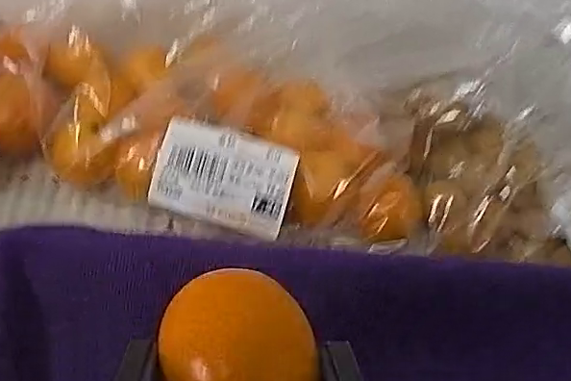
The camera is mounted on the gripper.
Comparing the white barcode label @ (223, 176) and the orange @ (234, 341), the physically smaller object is the orange.
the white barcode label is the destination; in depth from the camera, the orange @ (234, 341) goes farther
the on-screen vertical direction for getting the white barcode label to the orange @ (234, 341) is down
